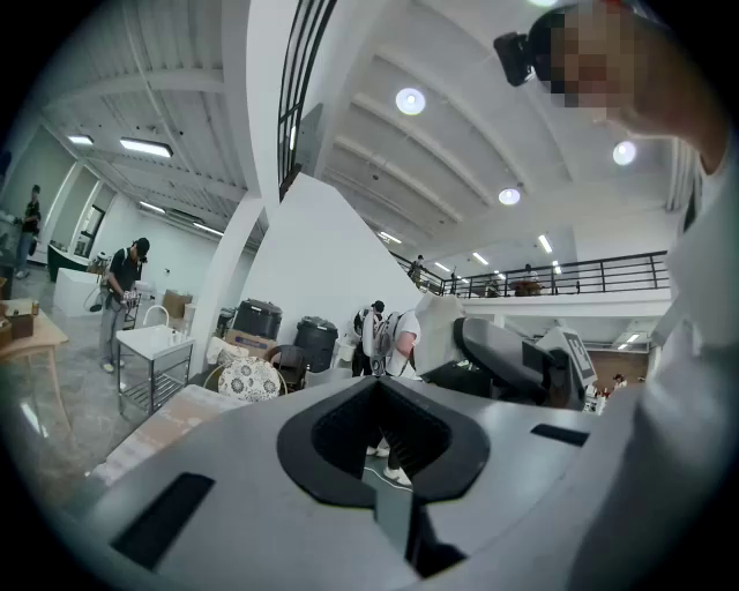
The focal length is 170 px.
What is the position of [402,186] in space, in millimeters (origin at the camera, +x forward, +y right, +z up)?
(5305, 1004, 3626)

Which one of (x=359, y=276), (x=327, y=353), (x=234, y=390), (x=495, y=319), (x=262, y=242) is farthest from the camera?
(x=495, y=319)

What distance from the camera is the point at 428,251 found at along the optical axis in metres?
7.360

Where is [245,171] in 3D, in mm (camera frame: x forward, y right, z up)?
(1332, -1303, 1255)

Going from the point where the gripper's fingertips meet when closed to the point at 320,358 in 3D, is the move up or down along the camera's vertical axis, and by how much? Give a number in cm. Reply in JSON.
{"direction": "down", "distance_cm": 81.4}

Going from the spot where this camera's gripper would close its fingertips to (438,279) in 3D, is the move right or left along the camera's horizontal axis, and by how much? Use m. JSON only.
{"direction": "right", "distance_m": 2.561}

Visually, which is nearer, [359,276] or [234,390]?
[234,390]

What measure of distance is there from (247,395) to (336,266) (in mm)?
2521

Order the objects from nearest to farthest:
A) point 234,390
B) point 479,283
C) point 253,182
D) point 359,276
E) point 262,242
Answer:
point 234,390 < point 253,182 < point 262,242 < point 359,276 < point 479,283

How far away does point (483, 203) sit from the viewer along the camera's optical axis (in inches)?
200.84

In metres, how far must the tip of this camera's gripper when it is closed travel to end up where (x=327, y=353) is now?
2.397

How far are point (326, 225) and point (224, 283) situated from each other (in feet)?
6.524

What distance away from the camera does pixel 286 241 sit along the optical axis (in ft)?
9.051

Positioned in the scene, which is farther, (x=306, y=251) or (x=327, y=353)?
(x=306, y=251)

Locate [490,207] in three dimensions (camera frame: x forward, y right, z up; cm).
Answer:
(500.7, 406.4, 299.7)

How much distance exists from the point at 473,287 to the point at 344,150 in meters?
5.986

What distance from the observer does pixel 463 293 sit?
224.98 inches

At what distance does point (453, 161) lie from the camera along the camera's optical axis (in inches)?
159.62

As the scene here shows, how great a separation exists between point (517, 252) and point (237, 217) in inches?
305.09

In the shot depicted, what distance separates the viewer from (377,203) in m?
6.219

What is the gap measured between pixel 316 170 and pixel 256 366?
5.298m

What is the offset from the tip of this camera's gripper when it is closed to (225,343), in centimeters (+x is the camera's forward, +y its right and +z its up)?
(101.3, -117.9, -34.6)

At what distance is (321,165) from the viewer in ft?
14.534

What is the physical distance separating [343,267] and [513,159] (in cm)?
492.5

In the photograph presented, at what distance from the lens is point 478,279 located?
5431 mm

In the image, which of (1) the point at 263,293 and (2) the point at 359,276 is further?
(2) the point at 359,276

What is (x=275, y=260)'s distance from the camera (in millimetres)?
2670
